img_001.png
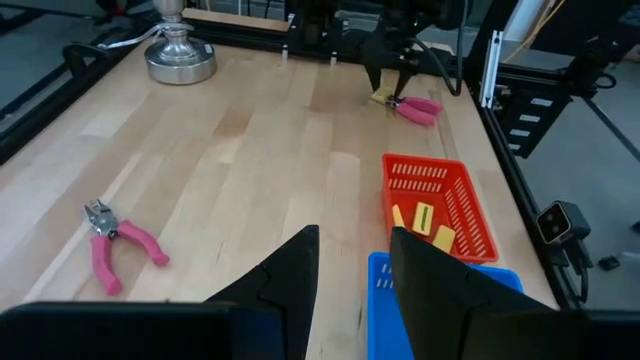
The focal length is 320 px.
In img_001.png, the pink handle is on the left.
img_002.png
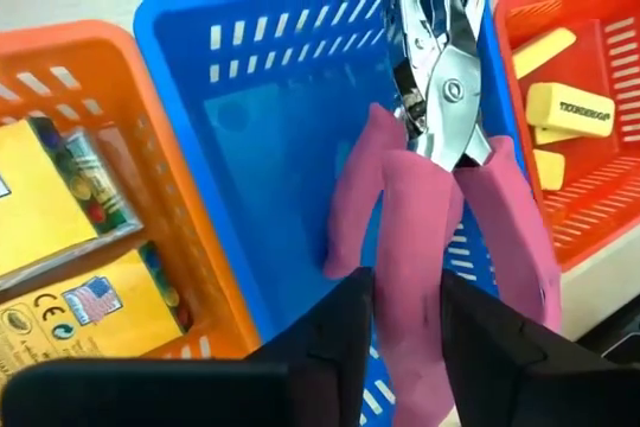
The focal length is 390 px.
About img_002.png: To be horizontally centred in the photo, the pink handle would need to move left.
